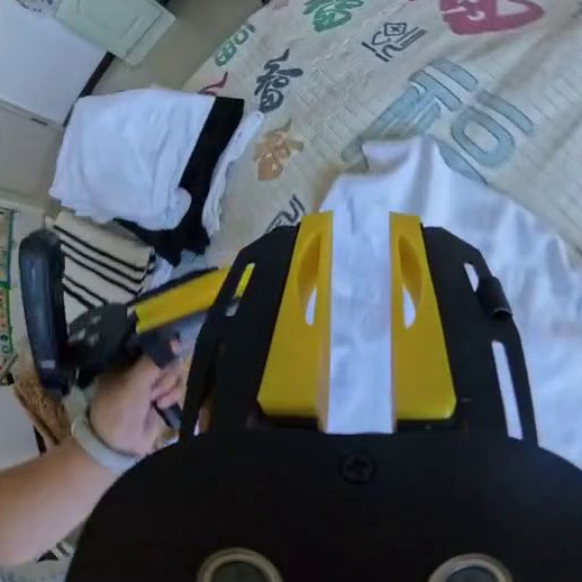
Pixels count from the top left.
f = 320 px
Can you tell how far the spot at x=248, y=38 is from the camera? 34.7 cm
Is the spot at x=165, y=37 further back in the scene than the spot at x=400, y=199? Yes
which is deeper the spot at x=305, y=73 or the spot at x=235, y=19 The spot at x=235, y=19
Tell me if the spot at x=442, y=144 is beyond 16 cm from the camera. Yes
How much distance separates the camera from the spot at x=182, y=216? 31.5 cm
